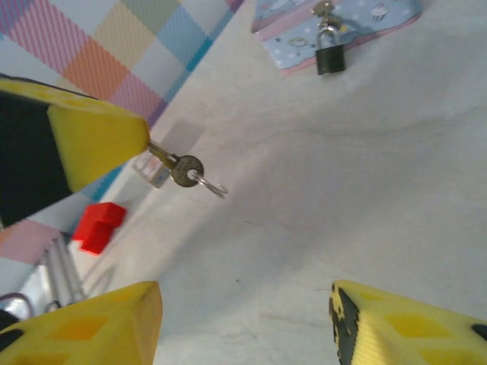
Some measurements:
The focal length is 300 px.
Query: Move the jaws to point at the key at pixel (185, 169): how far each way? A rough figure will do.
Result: 28 millimetres left, 15 millimetres up.
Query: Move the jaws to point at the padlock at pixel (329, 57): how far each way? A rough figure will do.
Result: 99 millimetres right, 52 millimetres up.
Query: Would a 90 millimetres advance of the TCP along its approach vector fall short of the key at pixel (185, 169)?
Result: No.
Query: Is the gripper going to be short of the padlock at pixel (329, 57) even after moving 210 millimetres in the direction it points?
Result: Yes.
